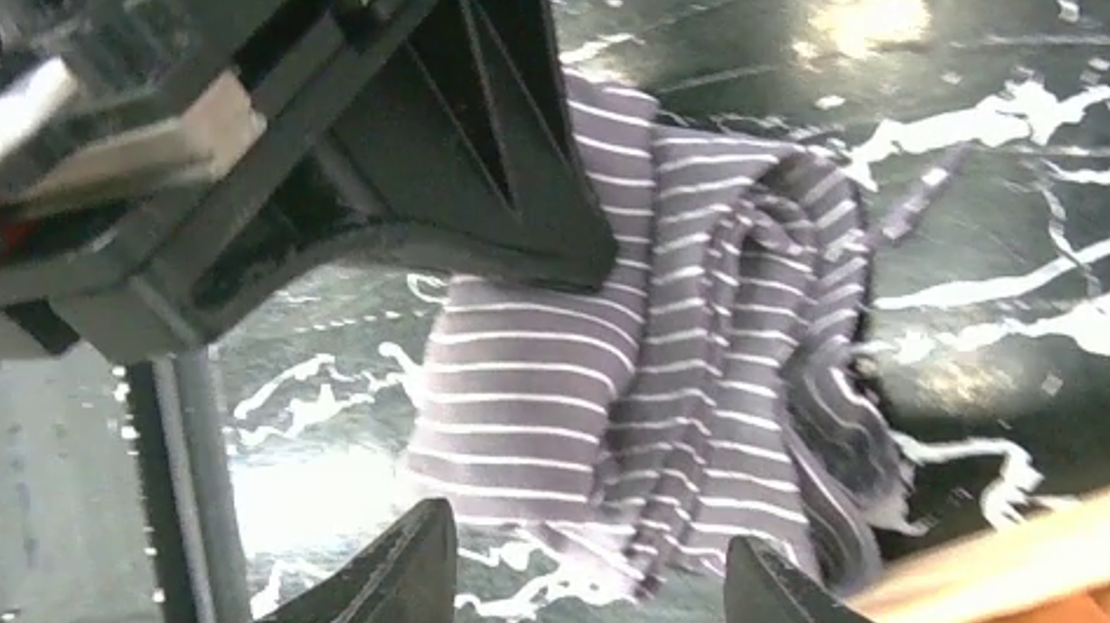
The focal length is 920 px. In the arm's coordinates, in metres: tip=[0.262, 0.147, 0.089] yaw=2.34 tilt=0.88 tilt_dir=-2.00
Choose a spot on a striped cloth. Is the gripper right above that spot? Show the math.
Striped cloth: at (673, 413)
Going straight down, the gripper lands at: (711, 498)
Gap right in the picture: about -0.008 m
Gap up in the picture: about 0.020 m
Picture right, in the arm's axes = (cos(yaw), sin(yaw)) = (cos(2.34), sin(2.34)) = (-0.696, 0.718)
Picture up, in the arm's axes = (-sin(yaw), cos(yaw)) = (-0.718, -0.696)
Move = gap right * picture right + gap up * picture up = -0.008 * (-0.696, 0.718) + 0.020 * (-0.718, -0.696) = (-0.009, -0.020) m
New position = tip + move = (0.262, 0.147) + (-0.009, -0.020) = (0.253, 0.127) m
Distance to move = sqrt((-0.009)^2 + (-0.020)^2) = 0.022 m
Lined up (within 0.02 m)? 0.022 >= 0.02, so no
